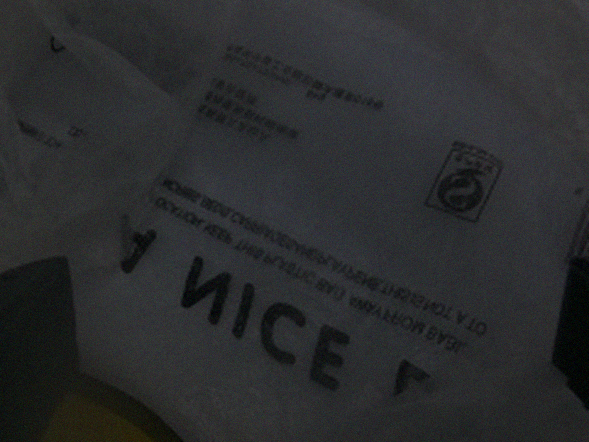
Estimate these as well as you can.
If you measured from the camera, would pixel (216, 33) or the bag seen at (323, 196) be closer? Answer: The bag seen at (323, 196)
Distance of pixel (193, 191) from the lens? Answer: 159 millimeters
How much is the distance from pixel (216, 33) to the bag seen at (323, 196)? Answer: 72 millimeters
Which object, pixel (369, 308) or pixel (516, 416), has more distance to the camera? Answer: Pixel (369, 308)
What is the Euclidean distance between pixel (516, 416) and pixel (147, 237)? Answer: 106 millimeters
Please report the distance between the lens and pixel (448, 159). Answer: 156 millimeters
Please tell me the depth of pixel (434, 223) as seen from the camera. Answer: 147 millimeters
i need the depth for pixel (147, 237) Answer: 155 millimeters
